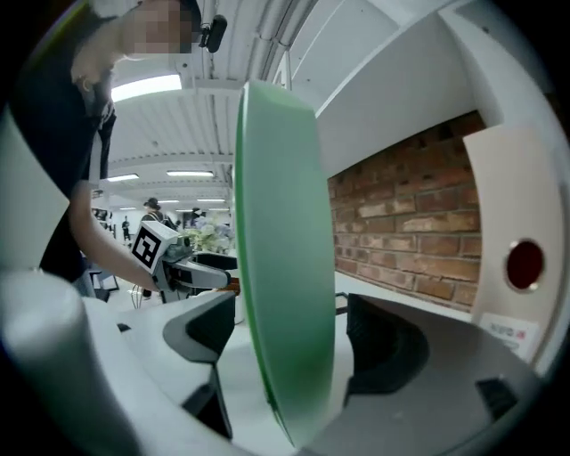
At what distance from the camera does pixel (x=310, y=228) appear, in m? approx. 0.099 m
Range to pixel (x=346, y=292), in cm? approx. 46.8 cm
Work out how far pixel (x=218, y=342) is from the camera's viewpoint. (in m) approx. 0.076 m
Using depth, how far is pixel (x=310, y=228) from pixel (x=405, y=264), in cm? approx. 42.5 cm
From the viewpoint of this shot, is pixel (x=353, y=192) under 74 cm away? yes
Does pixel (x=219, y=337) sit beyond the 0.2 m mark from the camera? no
